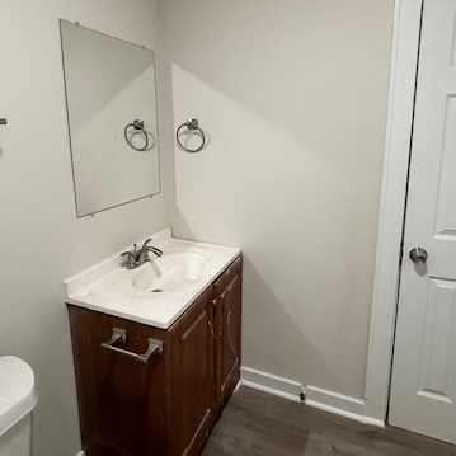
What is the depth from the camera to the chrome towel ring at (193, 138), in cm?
187.7
